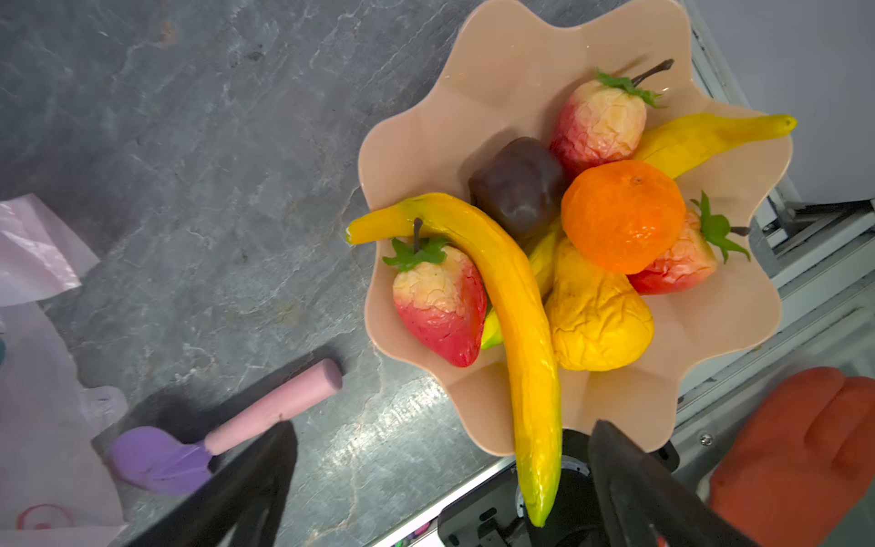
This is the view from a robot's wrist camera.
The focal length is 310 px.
Counting sideways only, which of the fruits or the orange-red glove sits farther from the left side of the frame?
the orange-red glove

If a pan meant to centre the fruits went the wrong way, which edge of the view would the fruits drift toward, right or left?
right

If the camera pans steadily, which direction, right or left, makes the orange-red glove drop out of view soonest?
left

If a depth map placed the fruits at the distance where the orange-red glove really is, would the mapped distance for the fruits be too high or too low?
too high

With equal real widths, which would appear wider in the image: the fruits or the orange-red glove?
the fruits

